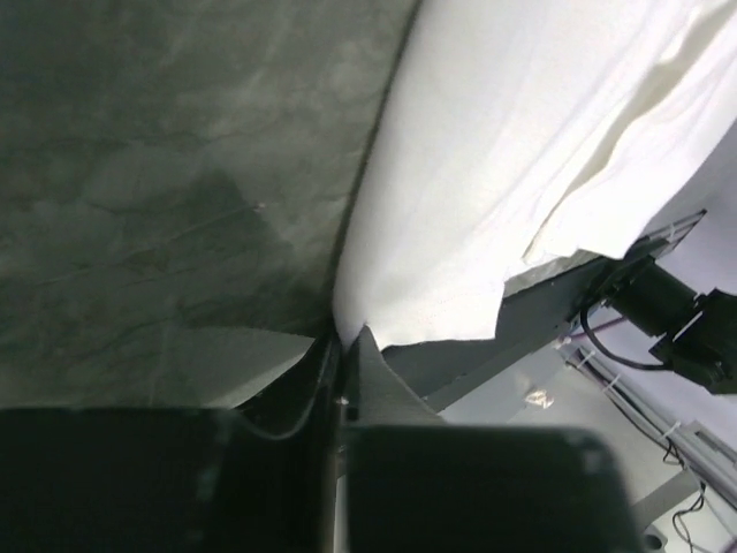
If I'm looking through this camera, how far away is point (x=711, y=489)?
Answer: 70.2 cm.
From where this photo was taken, how far away is point (x=671, y=323)?
Answer: 43.8 cm.
depth from camera for point (x=279, y=323)
Answer: 12.5 cm.
